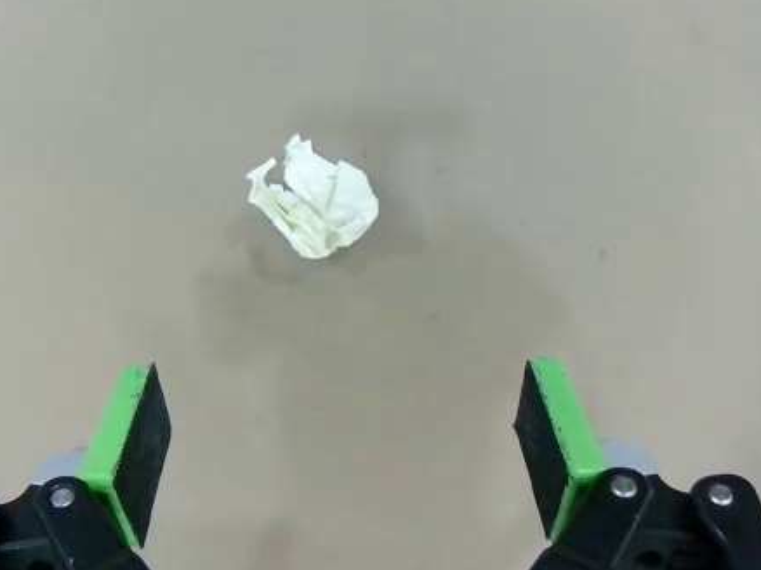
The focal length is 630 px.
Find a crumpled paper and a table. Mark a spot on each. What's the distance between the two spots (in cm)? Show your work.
Crumpled paper: pixel (313, 204), depth: about 28.2 cm
Table: pixel (579, 115), depth: about 29.8 cm
Difference across the image: about 13.7 cm
Depth difference = 29.8 - 28.2 = 1.6 cm
Distance = sqrt(difference across the image^2 + depth difference^2) = sqrt(13.7^2 + 1.6^2) = 13.8 cm
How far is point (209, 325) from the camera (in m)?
0.305
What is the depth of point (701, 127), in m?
0.295
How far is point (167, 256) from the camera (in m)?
0.307
